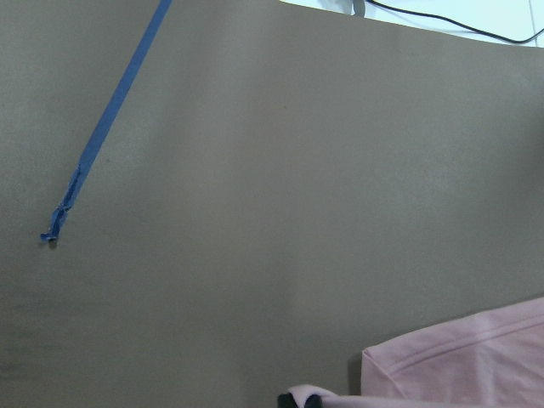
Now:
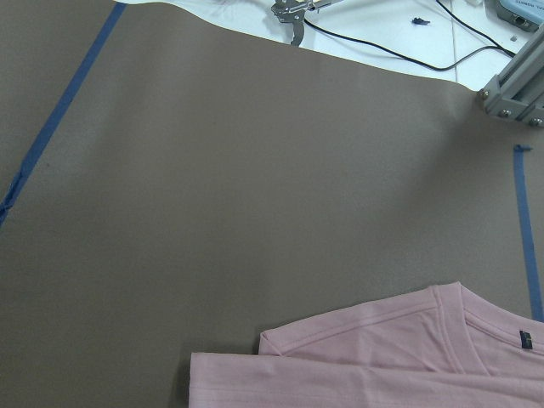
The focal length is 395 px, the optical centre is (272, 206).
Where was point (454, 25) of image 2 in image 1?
out of view
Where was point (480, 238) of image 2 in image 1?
out of view
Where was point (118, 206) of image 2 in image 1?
[186, 204]
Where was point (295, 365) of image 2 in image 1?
[403, 390]
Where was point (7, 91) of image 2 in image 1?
[60, 81]
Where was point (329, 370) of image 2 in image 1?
[444, 395]
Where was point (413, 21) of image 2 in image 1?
out of view
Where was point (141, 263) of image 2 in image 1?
[216, 269]
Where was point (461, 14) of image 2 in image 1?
out of view
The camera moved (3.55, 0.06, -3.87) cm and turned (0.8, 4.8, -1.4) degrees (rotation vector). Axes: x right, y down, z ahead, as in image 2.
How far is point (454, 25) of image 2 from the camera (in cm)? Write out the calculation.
In image 1: out of view, so can't triangulate
Estimated depth ~ 62.7 cm
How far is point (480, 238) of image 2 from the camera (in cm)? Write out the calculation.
In image 1: out of view, so can't triangulate
Estimated depth ~ 32.4 cm
